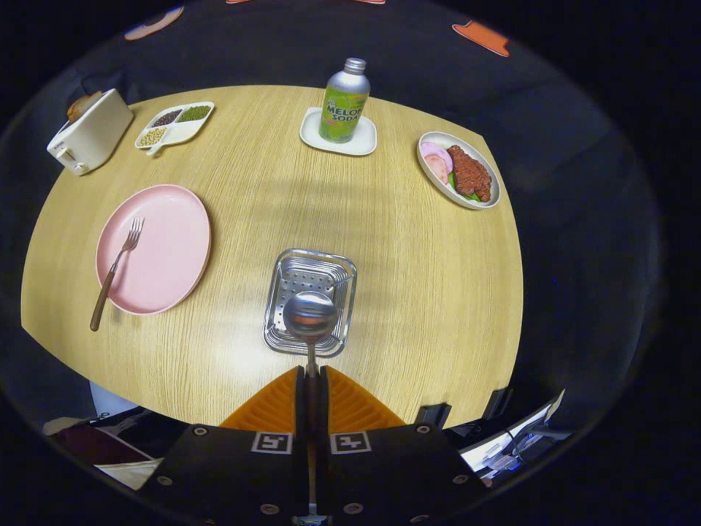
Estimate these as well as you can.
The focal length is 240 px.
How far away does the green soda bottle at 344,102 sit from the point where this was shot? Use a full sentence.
The green soda bottle at 344,102 appears at a camera distance of 259 millimeters.

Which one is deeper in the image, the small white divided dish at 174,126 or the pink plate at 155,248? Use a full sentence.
Depth comparison of the pink plate at 155,248 and the small white divided dish at 174,126: the farther is the small white divided dish.

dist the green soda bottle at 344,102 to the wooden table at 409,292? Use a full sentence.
The real-world distance between the green soda bottle at 344,102 and the wooden table at 409,292 is approximately 317 millimeters.

